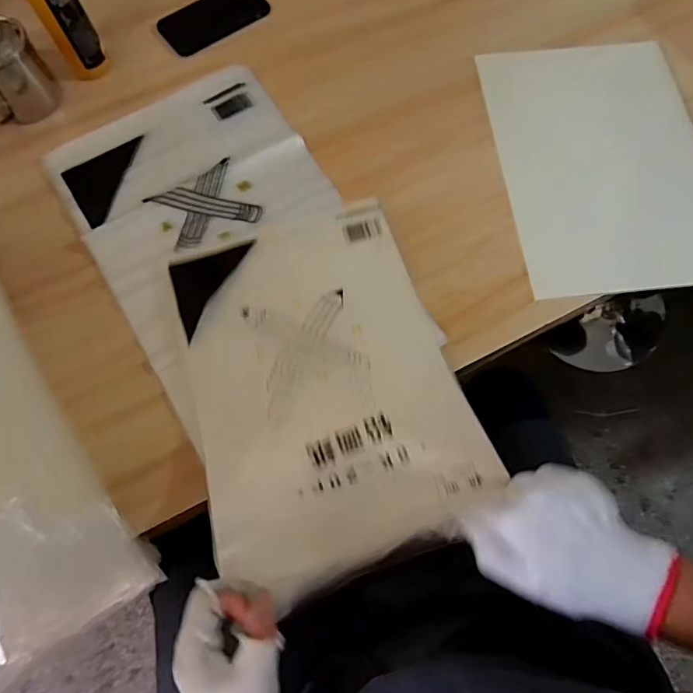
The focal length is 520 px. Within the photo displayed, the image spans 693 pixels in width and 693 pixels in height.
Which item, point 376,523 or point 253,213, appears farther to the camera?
point 253,213

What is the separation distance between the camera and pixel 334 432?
49.3 centimetres

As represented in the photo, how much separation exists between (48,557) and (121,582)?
94 mm

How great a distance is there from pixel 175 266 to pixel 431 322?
29.1 cm

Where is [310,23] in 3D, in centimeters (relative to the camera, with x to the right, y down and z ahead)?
(-4.9, -45.0, 71.0)

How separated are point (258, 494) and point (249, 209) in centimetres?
33.2

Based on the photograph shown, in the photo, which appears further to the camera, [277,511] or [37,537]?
[277,511]

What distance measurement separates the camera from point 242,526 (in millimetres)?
453

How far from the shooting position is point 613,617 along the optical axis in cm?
34.0

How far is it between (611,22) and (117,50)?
26.69 inches

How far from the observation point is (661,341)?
139.9 centimetres

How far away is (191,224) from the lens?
0.616m

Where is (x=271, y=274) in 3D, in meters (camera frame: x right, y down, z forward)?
(-0.080, -0.079, 0.565)

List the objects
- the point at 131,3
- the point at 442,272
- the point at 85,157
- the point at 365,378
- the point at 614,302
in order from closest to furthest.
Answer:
1. the point at 365,378
2. the point at 442,272
3. the point at 85,157
4. the point at 131,3
5. the point at 614,302

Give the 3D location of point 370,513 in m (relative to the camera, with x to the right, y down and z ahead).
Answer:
(0.022, 0.145, 0.459)

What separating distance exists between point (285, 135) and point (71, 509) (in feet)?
1.578

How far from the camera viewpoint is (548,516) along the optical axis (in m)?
0.359

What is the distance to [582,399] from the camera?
1.291 m

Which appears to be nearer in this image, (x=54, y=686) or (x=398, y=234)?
(x=398, y=234)

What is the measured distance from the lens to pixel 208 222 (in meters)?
0.618

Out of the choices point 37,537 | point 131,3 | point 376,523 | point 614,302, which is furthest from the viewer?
point 614,302

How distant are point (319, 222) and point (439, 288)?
0.526 feet

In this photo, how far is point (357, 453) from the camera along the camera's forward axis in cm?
48.4
